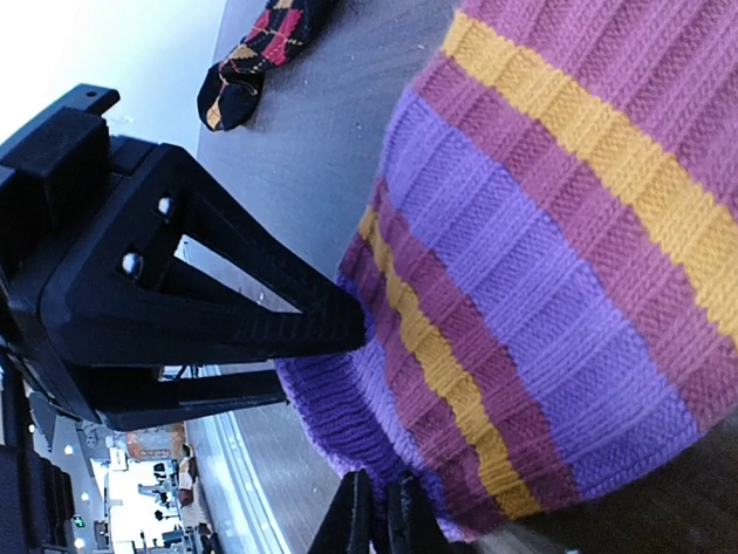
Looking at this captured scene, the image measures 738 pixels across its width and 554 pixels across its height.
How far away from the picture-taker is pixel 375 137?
0.114m

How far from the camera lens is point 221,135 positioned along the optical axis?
14.29 inches

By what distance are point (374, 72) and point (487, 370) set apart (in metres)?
0.095

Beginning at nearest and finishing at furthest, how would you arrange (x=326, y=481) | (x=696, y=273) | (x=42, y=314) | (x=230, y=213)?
(x=696, y=273) < (x=42, y=314) < (x=230, y=213) < (x=326, y=481)

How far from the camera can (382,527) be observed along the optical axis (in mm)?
78

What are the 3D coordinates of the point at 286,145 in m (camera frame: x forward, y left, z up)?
(0.184, 0.040, 0.064)

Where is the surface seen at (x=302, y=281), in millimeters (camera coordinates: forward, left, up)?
(110, 18, -1)

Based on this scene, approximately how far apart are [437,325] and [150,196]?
3.08 inches

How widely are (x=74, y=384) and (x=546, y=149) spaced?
12.1cm

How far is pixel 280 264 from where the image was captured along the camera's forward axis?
109 mm

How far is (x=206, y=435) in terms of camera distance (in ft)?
1.444

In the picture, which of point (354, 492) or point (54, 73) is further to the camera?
point (54, 73)

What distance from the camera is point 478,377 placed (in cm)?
7.1

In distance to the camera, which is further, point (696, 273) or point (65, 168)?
point (65, 168)

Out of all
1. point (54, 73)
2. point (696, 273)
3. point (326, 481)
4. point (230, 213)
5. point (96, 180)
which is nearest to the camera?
point (696, 273)

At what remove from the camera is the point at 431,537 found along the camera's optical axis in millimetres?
61

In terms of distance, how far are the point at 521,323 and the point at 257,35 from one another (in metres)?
0.244

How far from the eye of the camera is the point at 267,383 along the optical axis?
0.377 ft

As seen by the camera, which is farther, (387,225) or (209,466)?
(209,466)

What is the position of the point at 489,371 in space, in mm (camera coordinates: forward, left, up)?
(69, -22, -17)

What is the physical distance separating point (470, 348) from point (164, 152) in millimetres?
95

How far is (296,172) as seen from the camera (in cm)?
17.0

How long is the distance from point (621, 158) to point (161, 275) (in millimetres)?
107
